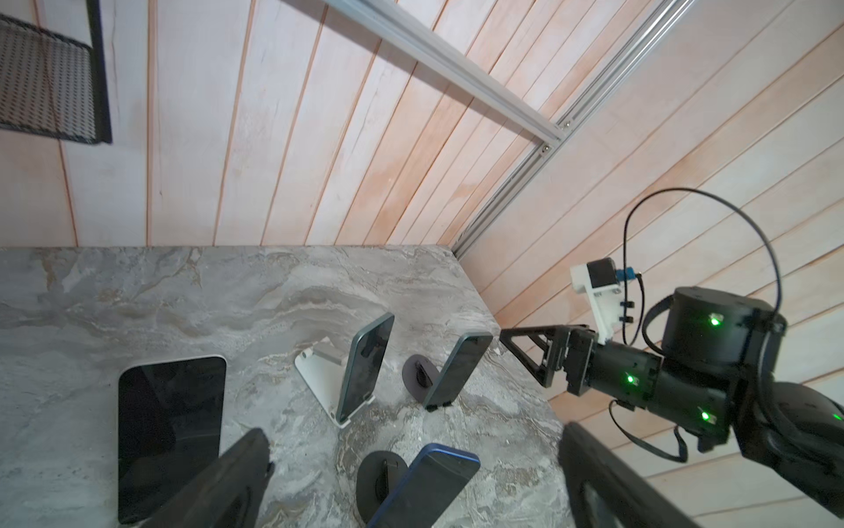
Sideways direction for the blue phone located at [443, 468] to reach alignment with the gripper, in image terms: left.
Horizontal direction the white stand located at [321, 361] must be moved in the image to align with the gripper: right.
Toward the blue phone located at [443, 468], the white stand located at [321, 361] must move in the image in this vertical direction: down.
